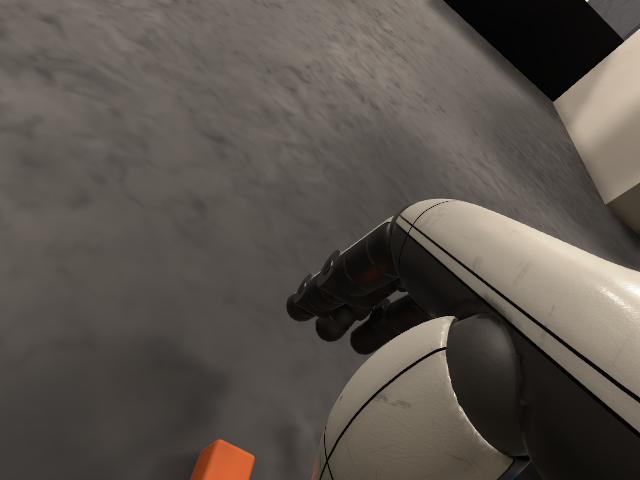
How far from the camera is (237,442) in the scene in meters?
0.282

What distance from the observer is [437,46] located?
4.286 feet

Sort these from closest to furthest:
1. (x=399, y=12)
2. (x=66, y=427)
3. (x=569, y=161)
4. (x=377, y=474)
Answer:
1. (x=377, y=474)
2. (x=66, y=427)
3. (x=399, y=12)
4. (x=569, y=161)

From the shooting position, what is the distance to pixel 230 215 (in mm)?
397

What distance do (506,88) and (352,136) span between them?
1.179 m

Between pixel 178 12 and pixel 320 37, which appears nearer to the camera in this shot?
pixel 178 12

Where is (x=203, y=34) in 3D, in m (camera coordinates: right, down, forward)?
(-0.145, -0.255, 0.554)

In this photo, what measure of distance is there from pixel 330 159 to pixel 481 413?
48.5 cm

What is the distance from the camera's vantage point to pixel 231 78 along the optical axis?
532mm

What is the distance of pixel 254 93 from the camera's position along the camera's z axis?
54.3 centimetres

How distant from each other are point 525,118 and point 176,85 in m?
1.303

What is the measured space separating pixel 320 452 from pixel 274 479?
192 mm

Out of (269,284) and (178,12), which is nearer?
(269,284)

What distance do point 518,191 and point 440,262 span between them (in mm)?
906

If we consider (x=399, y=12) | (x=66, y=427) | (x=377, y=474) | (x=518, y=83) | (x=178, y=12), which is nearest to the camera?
(x=377, y=474)

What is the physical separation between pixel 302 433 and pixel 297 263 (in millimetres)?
151

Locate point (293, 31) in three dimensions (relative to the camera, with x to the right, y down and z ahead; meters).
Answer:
(-0.043, -0.341, 0.730)

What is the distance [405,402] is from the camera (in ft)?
0.325

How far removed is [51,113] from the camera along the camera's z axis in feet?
1.138

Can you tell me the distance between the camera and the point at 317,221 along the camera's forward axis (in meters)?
0.467

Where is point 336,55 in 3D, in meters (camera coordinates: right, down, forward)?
(0.029, -0.323, 0.781)

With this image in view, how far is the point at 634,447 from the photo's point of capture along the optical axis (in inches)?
2.67

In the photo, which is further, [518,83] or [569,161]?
[518,83]
